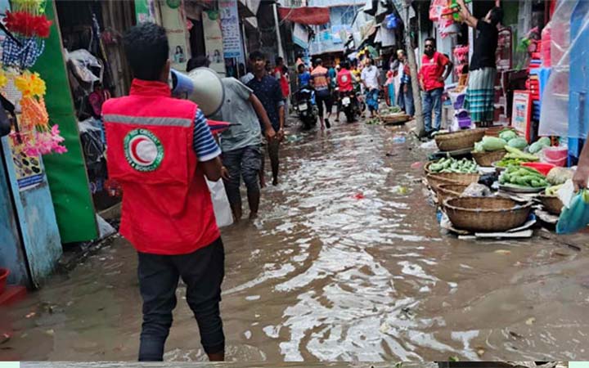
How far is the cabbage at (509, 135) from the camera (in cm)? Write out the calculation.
Edges: (500, 138), (515, 131)
Actual size ~ 19.3 cm
Size in pixels = sqrt((515 - 500)**2 + (138 - 131)**2) = 17 px
Focal length ~ 540 px
Distance from the camera = focal length * actual size / size in pixels = 540 * 19.3 / 17 = 613.1 cm
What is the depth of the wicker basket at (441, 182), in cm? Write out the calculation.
Edges: (425, 177), (462, 184)
Actual size ~ 36.7 cm
Size in pixels = sqrt((462 - 425)**2 + (184 - 177)**2) = 38 px
Distance from the camera = focal length * actual size / size in pixels = 540 * 36.7 / 38 = 521.5 cm
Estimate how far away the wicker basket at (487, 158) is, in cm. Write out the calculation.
Edges: (472, 155), (506, 152)
Actual size ~ 36.7 cm
Size in pixels = sqrt((506 - 472)**2 + (155 - 152)**2) = 34 px
Distance from the camera = focal length * actual size / size in pixels = 540 * 36.7 / 34 = 582.9 cm
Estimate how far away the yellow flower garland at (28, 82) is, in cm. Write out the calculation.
Edges: (14, 83), (45, 83)
Actual size ~ 19.9 cm
Size in pixels = 45 - 14 = 31 px
Distance from the camera = focal length * actual size / size in pixels = 540 * 19.9 / 31 = 346.6 cm
